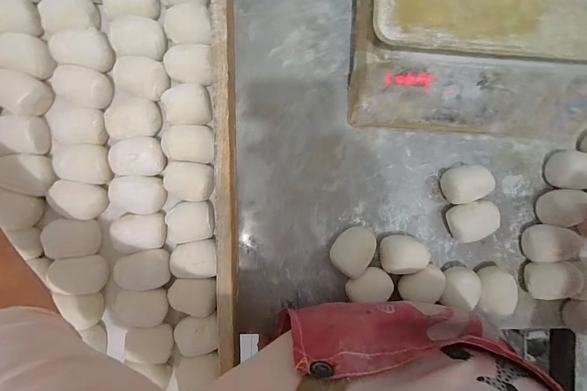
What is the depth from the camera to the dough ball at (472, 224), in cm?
43.7
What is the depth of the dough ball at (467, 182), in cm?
43.1
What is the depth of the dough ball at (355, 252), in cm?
43.0
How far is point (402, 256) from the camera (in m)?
0.415
